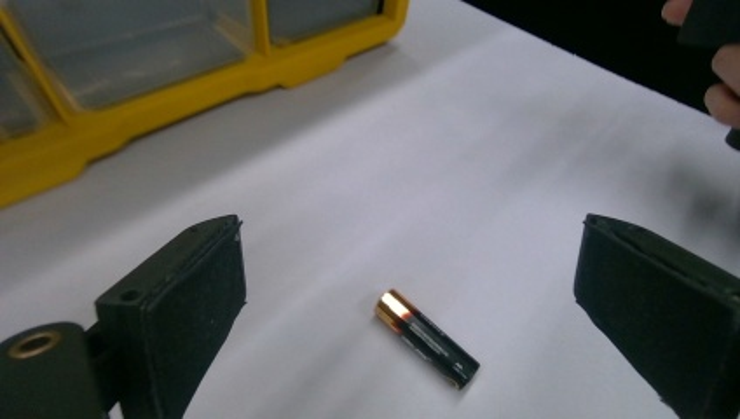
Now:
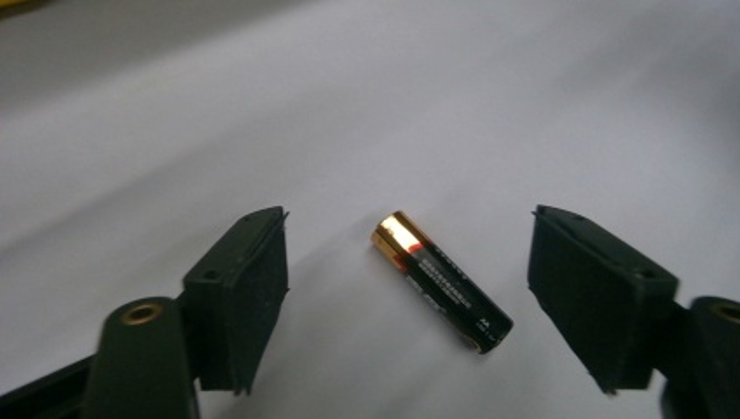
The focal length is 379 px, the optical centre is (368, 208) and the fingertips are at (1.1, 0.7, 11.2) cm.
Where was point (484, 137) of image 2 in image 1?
[455, 224]
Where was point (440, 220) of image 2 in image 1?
[427, 294]
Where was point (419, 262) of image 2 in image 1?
[410, 326]
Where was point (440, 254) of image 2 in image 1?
[424, 318]
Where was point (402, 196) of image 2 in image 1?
[395, 277]
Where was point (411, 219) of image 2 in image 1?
[402, 294]
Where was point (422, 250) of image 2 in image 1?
[412, 317]
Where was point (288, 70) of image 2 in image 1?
[301, 184]
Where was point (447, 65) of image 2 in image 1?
[422, 168]
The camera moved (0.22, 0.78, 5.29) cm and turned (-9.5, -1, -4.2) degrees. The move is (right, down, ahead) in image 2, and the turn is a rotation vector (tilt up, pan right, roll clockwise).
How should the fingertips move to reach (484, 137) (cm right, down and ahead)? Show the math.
In image 1: (455, 224)
Lens distortion: small
Without the rotation = (455, 224) rotated by (9.5, 1, 4.2) degrees = (463, 168)
Shift in y = 168 - 137 = 31 px
Pixels from centre = 168 - 208 = -40 px
Depth = (focal length · move down - pixels from centre · move ahead) / shift = (379 · 0.78 - (-40) · 5.29) / 31 = (295.62 - (-211.6)) / 31 = 507.22 / 31 = 16.4 cm
Right of the camera = (x - centre x) · depth / focal length = (484 - 368) · 16.4 / 379 = 5.0 cm
Down from the camera = (y - centre y) · depth / focal length = (137 - 208) · 16.4 / 379 = -3.1 cm
Offset = (right, down, depth) - fingertips = (5.0, -3.1, 16.4) - (1.1, 0.7, 11.2) = (3.9, -3.8, 5.2) cm
Would the fingertips close on that exact spot? no
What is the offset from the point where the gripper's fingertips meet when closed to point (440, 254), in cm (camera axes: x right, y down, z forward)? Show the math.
In image 1: (424, 318)
Lens distortion: small
Without the rotation = (424, 318) rotated by (9.5, 1, 4.2) degrees = (423, 257)
Shift in x = 423 - 440 = -17 px
Pixels from centre = 423 - 368 = 55 px
Depth = (focal length · move right - pixels from centre · move ahead) / shift = (379 · 0.22 - 55 · 5.29) / (-17) = (83.38 - 290.95) / (-17) = -207.57 / (-17) = 12.2 cm
Right of the camera = (x - centre x) · depth / focal length = (440 - 368) · 12.2 / 379 = 2.3 cm
Down from the camera = (y - centre y) · depth / focal length = (254 - 208) · 12.2 / 379 = 1.5 cm
Offset = (right, down, depth) - fingertips = (2.3, 1.5, 12.2) - (1.1, 0.7, 11.2) = (1.2, 0.8, 1.0) cm
Would the fingertips close on that exact spot? maybe
